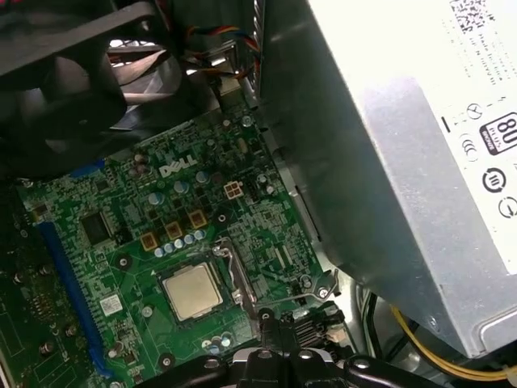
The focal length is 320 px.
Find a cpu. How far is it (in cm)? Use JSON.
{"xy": [192, 291], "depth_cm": 21.7}
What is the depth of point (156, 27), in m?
0.090
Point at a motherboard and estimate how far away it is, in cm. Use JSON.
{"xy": [121, 242], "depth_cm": 22.0}
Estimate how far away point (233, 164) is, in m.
0.227
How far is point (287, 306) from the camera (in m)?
0.226
